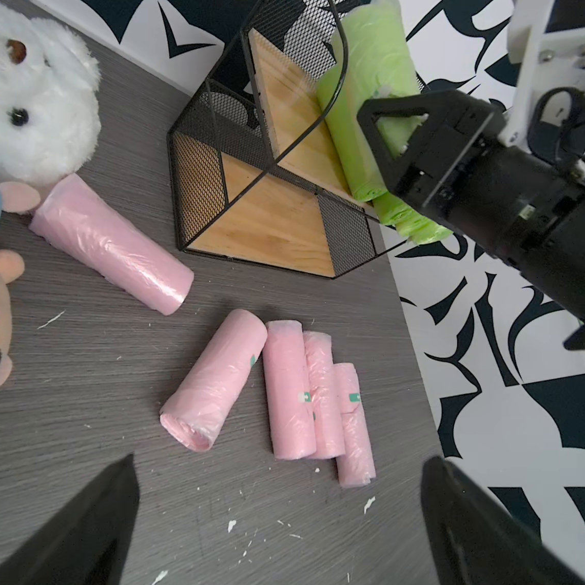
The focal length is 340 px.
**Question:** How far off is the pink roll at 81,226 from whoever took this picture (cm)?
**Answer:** Somewhere near 28.1 cm.

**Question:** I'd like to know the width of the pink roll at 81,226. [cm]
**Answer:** 4.9 cm or so.

